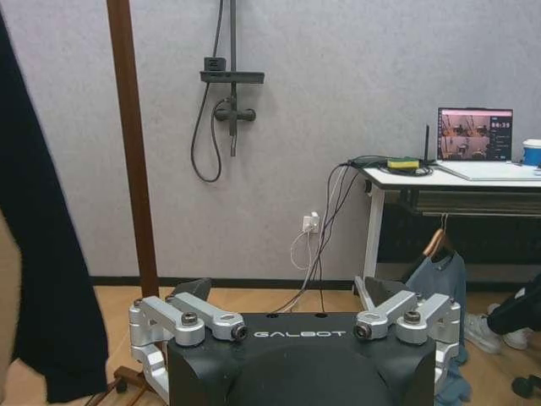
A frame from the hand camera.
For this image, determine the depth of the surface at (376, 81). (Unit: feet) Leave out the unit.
5.0
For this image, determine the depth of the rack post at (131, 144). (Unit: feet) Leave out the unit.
2.7
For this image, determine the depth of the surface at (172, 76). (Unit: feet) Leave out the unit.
5.0
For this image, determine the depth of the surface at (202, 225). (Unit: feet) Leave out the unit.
5.7
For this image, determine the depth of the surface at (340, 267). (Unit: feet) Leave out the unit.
5.9
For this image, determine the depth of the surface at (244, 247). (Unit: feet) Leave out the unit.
5.8
